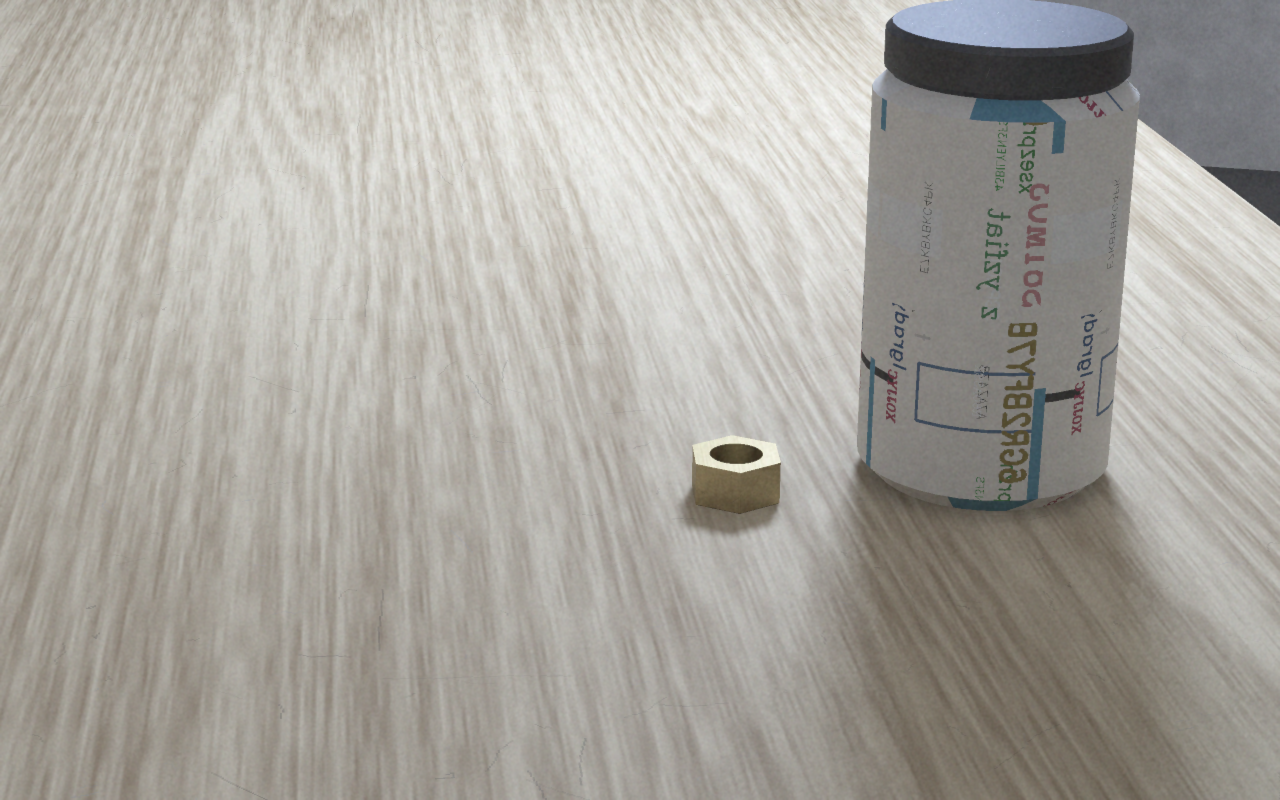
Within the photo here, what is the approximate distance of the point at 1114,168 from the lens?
2.154ft

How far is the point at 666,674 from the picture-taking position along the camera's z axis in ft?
1.941

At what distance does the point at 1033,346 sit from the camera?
0.664 m

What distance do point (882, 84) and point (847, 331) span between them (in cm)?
18.0

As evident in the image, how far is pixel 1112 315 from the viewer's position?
0.679 meters

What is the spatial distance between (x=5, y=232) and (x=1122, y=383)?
1.517ft

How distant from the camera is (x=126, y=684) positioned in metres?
0.585

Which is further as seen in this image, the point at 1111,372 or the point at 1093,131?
the point at 1111,372

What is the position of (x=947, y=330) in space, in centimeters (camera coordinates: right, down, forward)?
(9.0, -2.0, 66.6)

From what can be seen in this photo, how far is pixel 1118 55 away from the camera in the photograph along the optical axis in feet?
2.127

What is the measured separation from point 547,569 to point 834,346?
0.210 meters

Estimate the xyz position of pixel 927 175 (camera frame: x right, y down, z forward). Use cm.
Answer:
(8.2, -6.4, 65.4)

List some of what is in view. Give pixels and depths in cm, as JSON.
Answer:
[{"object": "nut", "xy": [736, 474], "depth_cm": 68.1}]

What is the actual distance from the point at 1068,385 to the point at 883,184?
0.081m

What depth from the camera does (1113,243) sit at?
2.188 feet

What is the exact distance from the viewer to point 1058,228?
0.652m

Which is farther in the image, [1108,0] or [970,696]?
[1108,0]

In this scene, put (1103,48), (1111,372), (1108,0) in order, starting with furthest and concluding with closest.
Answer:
(1108,0) → (1111,372) → (1103,48)
